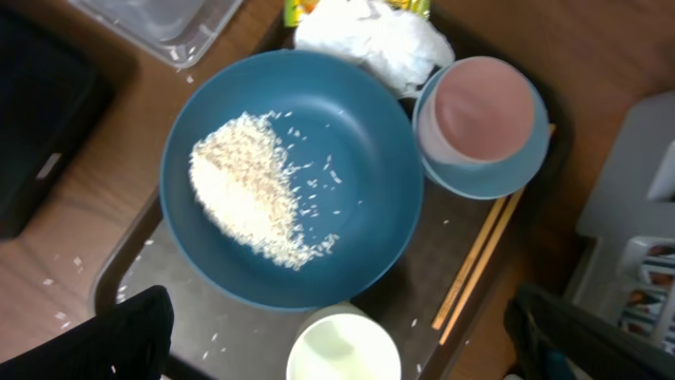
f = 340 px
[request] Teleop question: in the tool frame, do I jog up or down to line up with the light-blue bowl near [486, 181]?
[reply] down
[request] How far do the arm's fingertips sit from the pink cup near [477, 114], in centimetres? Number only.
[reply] 20.5
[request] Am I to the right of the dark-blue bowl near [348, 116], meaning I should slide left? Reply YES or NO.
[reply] NO
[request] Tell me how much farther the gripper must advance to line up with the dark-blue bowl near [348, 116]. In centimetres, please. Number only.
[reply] 23.6
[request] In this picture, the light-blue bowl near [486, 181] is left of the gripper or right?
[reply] right
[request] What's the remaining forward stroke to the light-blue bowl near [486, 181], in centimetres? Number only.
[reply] 19.2
